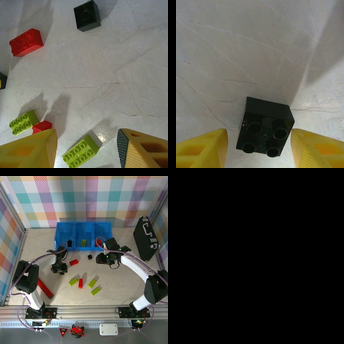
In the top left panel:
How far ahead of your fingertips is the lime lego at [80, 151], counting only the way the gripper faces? Something like 8.9 centimeters.
